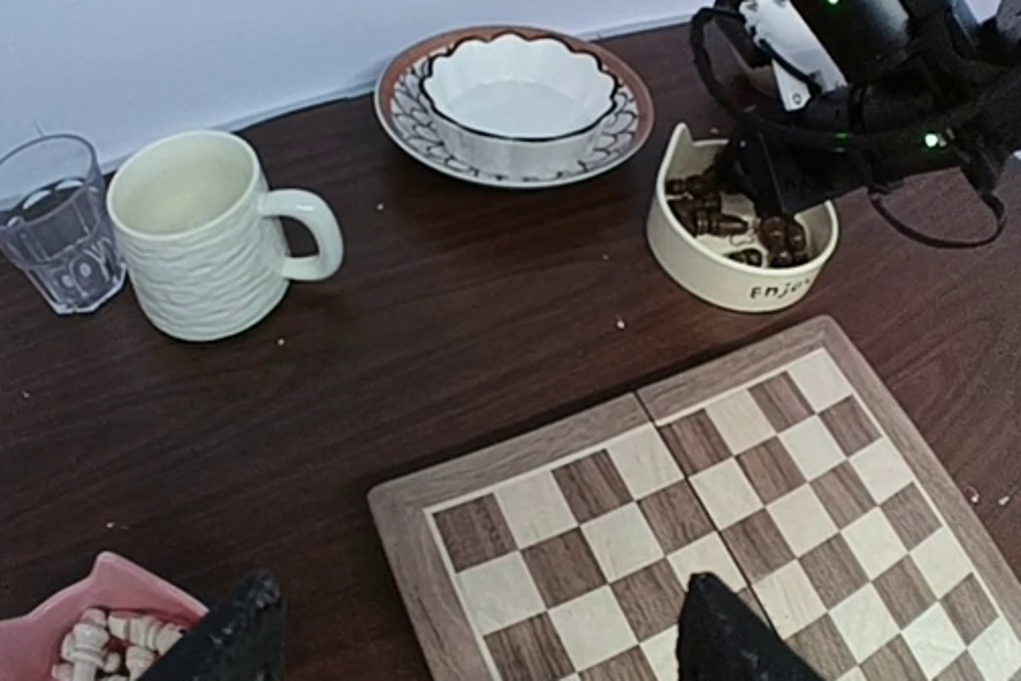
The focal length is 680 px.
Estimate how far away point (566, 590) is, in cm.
27.0
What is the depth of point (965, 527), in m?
0.28
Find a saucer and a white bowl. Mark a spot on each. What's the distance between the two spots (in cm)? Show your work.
Saucer: at (406, 116), depth ~ 49.1 cm
White bowl: at (523, 104), depth ~ 51.7 cm
Offset across the image ~ 8.9 cm
Depth offset = 51.7 - 49.1 = 2.6 cm
Total distance = sqrt(offset across the image**2 + depth offset**2) = sqrt(8.9**2 + 2.6**2) = 9.3 cm
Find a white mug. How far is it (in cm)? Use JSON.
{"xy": [195, 175], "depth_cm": 38.6}
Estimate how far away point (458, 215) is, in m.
0.46
